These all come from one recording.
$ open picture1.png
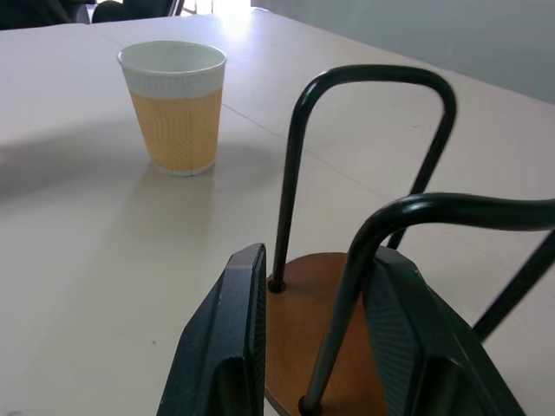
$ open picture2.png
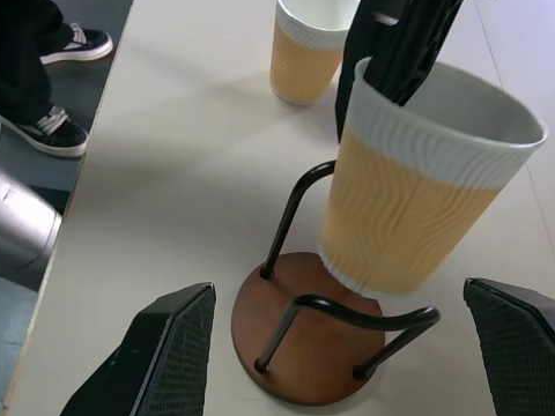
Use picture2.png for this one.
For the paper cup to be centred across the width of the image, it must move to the left.
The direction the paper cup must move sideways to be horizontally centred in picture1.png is right.
